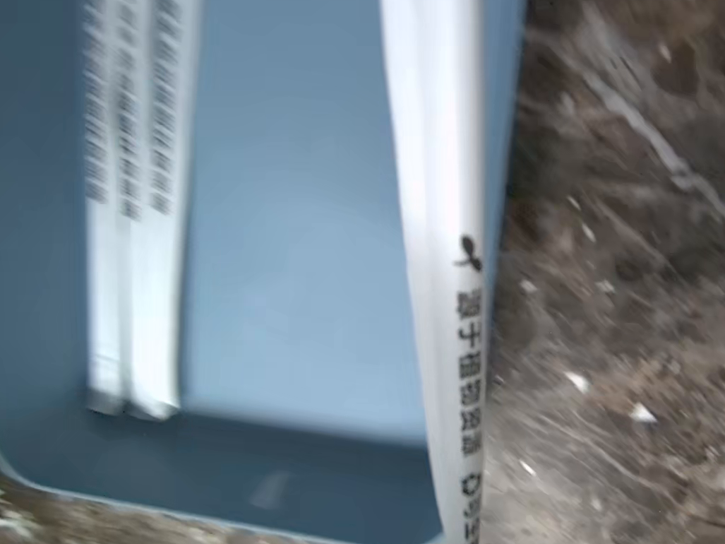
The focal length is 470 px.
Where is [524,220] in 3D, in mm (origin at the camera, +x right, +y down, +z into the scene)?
(64, -19, 176)

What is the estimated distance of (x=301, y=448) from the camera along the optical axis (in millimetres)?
208

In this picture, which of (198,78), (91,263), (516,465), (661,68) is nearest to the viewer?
(661,68)

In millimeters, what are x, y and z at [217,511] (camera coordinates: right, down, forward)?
(-50, 82, 184)

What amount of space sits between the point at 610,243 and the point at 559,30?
0.246 ft

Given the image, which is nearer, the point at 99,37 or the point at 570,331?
the point at 570,331

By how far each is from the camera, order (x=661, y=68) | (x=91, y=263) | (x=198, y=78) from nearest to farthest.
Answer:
(x=661, y=68) → (x=198, y=78) → (x=91, y=263)

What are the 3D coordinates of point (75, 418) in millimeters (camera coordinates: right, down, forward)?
(-121, 61, 236)

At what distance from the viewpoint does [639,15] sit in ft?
0.517

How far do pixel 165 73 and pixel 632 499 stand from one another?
241mm

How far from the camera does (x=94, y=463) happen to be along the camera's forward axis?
0.212 m

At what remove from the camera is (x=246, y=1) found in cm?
19.9

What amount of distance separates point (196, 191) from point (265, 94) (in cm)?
4.7

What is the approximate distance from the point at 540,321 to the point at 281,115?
12.6cm

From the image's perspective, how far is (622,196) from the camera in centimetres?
16.4

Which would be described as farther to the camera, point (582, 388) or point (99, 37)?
point (99, 37)

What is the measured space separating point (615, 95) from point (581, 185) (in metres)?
0.032

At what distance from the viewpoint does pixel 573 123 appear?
16.8 cm

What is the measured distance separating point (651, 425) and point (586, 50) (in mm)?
136

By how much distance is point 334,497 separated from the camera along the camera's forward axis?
18.6 cm

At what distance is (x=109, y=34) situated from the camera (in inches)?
8.41

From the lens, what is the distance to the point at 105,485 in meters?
0.201

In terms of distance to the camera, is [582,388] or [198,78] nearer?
[582,388]
